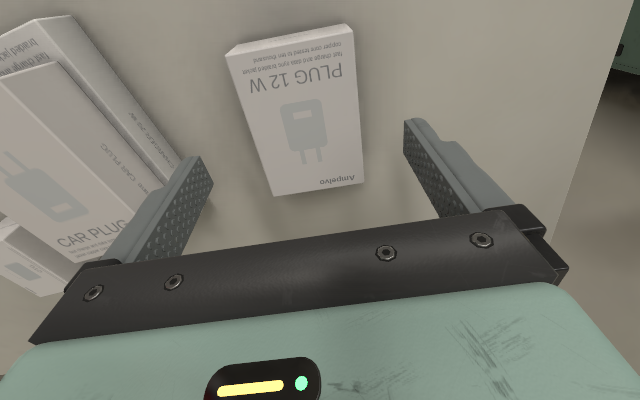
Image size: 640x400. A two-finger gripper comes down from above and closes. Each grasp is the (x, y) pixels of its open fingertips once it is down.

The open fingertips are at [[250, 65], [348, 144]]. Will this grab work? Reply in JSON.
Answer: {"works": false, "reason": "too_narrow"}

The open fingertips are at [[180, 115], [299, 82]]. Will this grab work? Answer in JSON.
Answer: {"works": false, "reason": "finger_hits_object"}

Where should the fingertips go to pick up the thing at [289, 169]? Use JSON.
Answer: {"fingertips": [[245, 125], [367, 103]]}

